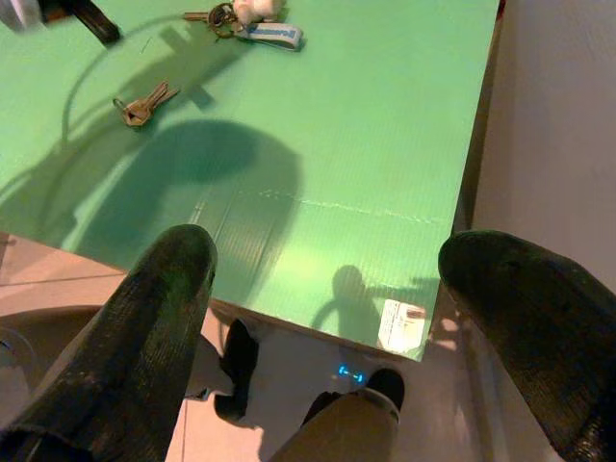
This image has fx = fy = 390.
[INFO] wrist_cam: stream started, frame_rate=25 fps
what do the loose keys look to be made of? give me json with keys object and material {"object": "keys", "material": "metal"}
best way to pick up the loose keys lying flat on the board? Pinch the ring or key heads gently from above.
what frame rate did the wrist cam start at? The wrist cam started at 25 fps.
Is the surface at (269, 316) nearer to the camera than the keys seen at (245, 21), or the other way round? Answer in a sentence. Comparing how far the keys seen at (245, 21) and the surface at (269, 316) are from the camera, the nearer is the surface at (269, 316).
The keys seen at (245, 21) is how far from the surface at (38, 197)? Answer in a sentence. In the real scene, the surface at (38, 197) and the keys seen at (245, 21) are separated by 23.0 centimetres, point to point.
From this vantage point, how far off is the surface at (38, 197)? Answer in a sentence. The surface at (38, 197) appears at a camera distance of 33.2 centimetres.
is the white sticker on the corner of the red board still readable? The board is green, not red.
